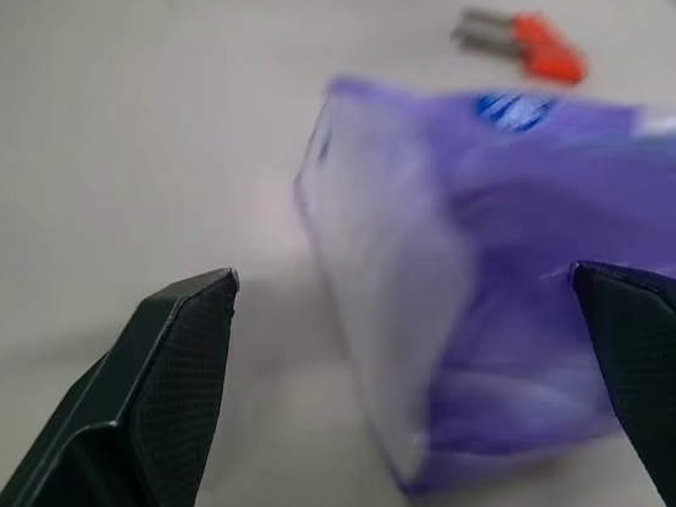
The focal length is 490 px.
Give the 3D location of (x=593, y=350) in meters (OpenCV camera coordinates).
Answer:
(0.054, 0.020, 0.100)

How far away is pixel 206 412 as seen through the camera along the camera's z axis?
0.081 meters

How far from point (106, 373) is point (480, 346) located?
0.069 m

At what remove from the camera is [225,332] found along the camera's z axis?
0.094 metres

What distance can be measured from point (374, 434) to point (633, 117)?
0.104 m

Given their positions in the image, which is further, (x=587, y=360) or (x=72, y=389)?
(x=587, y=360)

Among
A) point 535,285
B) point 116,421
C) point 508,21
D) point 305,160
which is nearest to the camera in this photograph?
point 116,421

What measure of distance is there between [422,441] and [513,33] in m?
0.228

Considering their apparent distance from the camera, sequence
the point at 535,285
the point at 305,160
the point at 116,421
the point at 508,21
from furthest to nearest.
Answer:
1. the point at 508,21
2. the point at 305,160
3. the point at 535,285
4. the point at 116,421

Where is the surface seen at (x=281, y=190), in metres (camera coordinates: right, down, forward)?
(-0.017, -0.019, 0.150)

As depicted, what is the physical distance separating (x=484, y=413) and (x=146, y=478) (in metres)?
0.069

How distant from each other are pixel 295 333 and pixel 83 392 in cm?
6.4

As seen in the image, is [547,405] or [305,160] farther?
[305,160]

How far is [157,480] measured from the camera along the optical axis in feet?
0.209

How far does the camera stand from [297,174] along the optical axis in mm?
156

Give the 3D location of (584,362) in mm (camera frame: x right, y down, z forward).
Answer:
(52, 23, 101)

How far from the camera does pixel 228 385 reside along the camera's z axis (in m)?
0.108

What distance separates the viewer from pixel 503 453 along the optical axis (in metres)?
0.105

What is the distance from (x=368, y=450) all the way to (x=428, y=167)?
0.063 m

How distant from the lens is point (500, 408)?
101 mm

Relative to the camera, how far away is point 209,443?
0.265 ft

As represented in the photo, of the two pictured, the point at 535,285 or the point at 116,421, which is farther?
the point at 535,285

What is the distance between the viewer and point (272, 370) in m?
0.113
